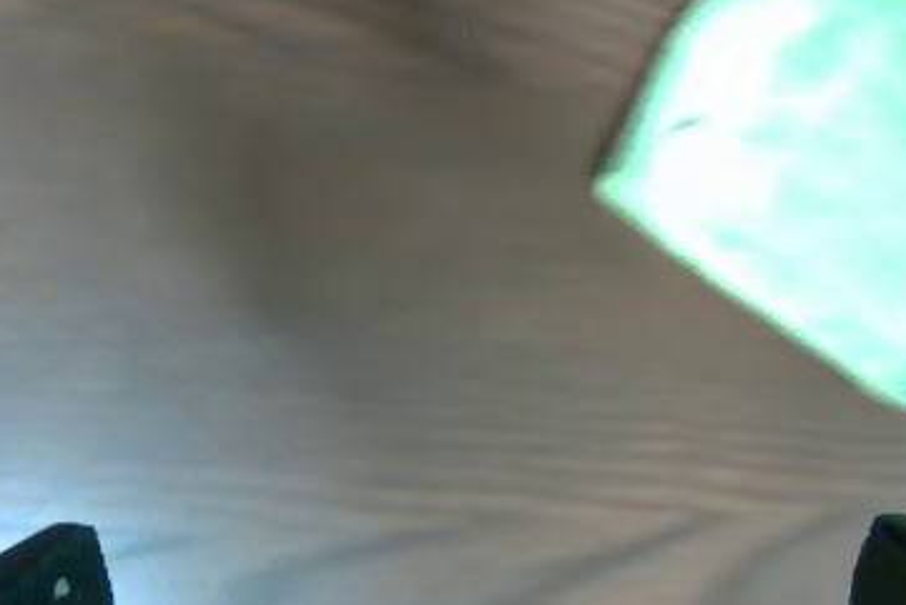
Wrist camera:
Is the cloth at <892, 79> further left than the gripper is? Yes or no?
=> No
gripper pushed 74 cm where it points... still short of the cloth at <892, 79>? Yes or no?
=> No
